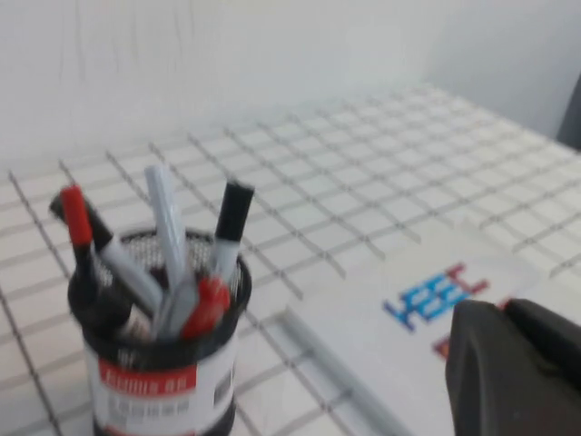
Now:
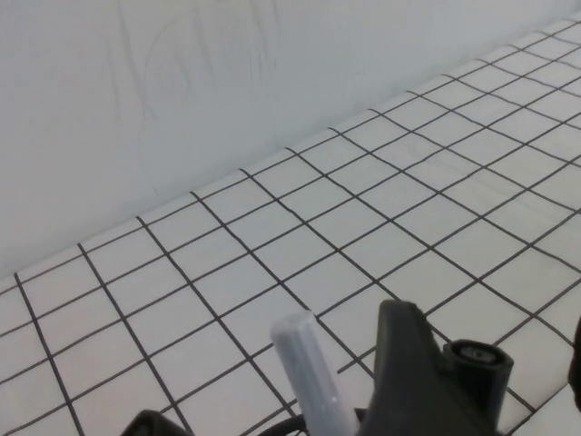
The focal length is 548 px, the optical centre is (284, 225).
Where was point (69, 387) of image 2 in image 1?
out of view
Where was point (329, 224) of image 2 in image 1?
[207, 187]
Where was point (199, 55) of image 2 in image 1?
[130, 50]
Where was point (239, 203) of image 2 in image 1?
[142, 165]
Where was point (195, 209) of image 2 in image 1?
[107, 163]
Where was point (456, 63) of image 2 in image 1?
[326, 102]
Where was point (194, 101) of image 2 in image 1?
[120, 82]
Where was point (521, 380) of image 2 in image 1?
[306, 283]
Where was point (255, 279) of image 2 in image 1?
[145, 211]
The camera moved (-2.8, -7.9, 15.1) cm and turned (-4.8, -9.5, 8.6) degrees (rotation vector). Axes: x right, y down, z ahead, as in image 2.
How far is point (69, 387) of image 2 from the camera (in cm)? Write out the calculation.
Same point in image 1: out of view, so can't triangulate
Estimated depth ≈ 32.3 cm
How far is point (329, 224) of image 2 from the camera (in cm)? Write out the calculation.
Same point in image 1: (207, 187)
Lens distortion: small
With the camera's turn undone = (207, 187) rotated by (4.8, 9.5, -8.6) degrees = (290, 146)
Shift in y = 146 - 224 = -78 px
Pixels from centre = 146 - 225 = -79 px
Depth = (focal length × move down - pixels from centre × move ahead) / shift = (548 × (-7.9) - (-79) × 15.1) / (-78) = (-4329.2 - (-1192.9)) / (-78) = -3136.3 / (-78) = 40.2 cm
